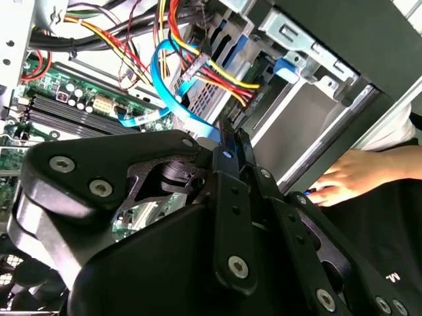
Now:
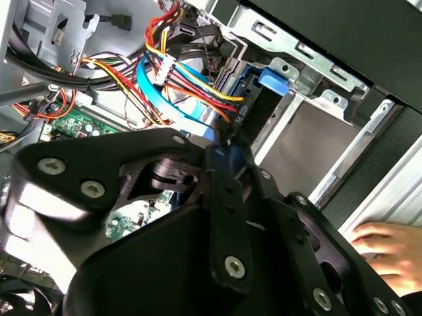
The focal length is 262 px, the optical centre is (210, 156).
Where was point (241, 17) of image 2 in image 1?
[271, 20]
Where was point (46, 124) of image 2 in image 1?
[19, 84]
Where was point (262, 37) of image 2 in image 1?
[286, 38]
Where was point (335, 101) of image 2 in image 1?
[329, 84]
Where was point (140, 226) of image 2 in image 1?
hidden
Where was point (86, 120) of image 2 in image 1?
[64, 78]
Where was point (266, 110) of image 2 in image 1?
[273, 93]
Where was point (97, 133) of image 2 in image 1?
[80, 92]
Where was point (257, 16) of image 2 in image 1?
[285, 20]
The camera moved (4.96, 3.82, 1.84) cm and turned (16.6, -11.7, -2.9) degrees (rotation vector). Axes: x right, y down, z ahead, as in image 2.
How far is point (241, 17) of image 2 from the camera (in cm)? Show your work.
Same point in image 1: (271, 20)
Lens distortion: small
Corrected for the turn = (271, 20) rotated by (-16.6, 11.7, 2.9) degrees = (327, 104)
Disparity in y = 104 - 17 = 87 px
Pixels from centre = 104 - 156 = -52 px
Depth = (focal length · move down - pixels from centre · move ahead) / disparity = (262 · 3.82 - (-52) · 1.84) / 87 = (1000.84 - (-95.68)) / 87 = 1096.52 / 87 = 12.6 cm
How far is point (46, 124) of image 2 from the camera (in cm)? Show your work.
Same point in image 1: (19, 84)
Lens distortion: small
Corrected for the turn = (19, 84) rotated by (-16.6, 11.7, 2.9) degrees = (98, 158)
Disparity in x = 98 - 46 = 52 px
Pixels from centre = 98 - 210 = -112 px
Depth = (focal length · move right - pixels from centre · move ahead) / disparity = (262 · 4.96 - (-112) · 1.84) / 52 = (1299.52 - (-206.08)) / 52 = 1505.6 / 52 = 29.0 cm
